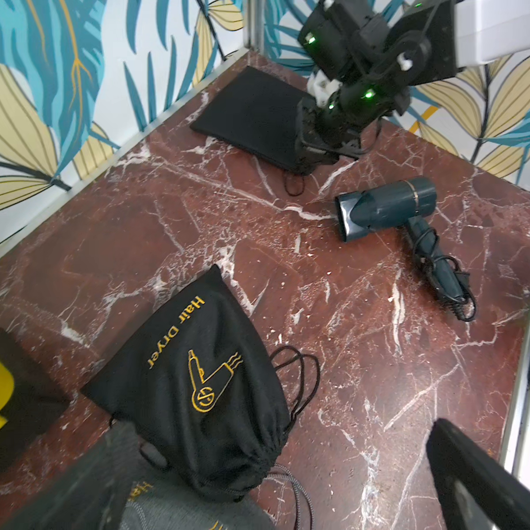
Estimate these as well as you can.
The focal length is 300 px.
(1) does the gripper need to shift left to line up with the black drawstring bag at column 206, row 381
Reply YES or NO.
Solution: YES
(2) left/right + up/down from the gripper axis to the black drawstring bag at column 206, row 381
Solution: 8.4 cm to the left, 17.1 cm down
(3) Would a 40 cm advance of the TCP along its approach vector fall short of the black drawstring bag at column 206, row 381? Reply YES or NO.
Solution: NO
